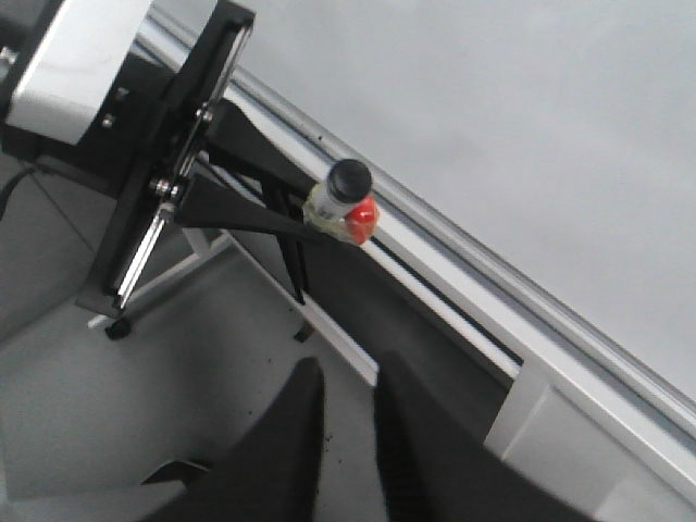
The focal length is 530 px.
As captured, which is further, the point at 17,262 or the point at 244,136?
the point at 17,262

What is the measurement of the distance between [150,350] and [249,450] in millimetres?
1317

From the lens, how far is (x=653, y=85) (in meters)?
0.167

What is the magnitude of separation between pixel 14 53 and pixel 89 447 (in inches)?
47.74

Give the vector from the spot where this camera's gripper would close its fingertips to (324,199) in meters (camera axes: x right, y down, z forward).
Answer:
(-0.010, -0.049, 0.069)

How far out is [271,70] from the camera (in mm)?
371

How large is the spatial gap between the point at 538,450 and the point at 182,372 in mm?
1007

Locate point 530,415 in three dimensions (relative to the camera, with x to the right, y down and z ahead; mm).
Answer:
(126, 118, 379)

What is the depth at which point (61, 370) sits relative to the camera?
4.188 feet

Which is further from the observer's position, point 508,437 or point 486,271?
point 508,437

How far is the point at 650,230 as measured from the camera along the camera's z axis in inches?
7.95

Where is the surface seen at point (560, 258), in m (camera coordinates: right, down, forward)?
(0.098, 0.004, 0.252)

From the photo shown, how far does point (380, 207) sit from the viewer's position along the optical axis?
0.386 m

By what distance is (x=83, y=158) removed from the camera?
0.691 feet

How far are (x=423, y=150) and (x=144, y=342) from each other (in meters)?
1.186

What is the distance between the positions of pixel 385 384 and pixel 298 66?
0.281 metres

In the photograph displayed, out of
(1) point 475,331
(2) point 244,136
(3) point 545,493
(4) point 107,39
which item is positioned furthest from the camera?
(1) point 475,331

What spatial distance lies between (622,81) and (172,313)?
1.302 m

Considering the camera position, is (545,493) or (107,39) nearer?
(545,493)

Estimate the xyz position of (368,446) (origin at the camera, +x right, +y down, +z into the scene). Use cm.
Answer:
(3.3, 41.4, 112.5)

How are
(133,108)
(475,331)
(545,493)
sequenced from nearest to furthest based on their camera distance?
(545,493) < (133,108) < (475,331)

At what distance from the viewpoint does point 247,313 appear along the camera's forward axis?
132.7 centimetres

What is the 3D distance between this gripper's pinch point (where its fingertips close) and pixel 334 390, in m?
1.122

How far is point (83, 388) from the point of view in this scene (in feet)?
4.080

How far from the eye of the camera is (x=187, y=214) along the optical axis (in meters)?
0.229

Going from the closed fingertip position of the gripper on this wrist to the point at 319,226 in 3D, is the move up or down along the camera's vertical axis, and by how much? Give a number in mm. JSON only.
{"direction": "up", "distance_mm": 42}

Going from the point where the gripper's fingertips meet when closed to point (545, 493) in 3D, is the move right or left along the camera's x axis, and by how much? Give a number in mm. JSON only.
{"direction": "right", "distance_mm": 23}
